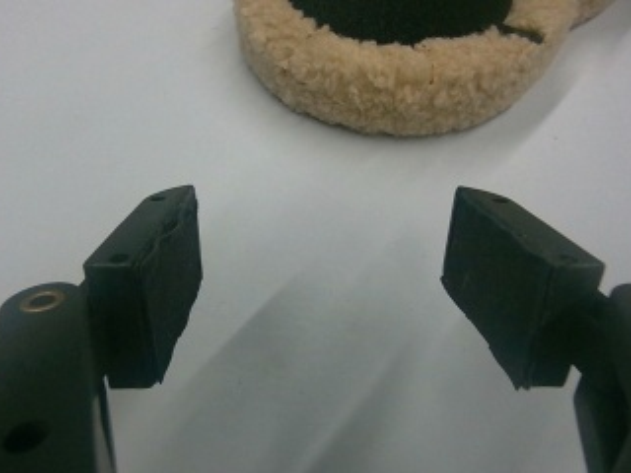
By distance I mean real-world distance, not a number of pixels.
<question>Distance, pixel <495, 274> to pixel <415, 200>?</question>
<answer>62 mm</answer>
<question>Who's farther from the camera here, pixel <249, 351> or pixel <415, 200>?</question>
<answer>pixel <415, 200></answer>
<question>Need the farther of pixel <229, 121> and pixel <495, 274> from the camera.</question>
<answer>pixel <229, 121></answer>
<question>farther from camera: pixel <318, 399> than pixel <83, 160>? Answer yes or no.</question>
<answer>no</answer>
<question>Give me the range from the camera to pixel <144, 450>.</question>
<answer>104 mm</answer>
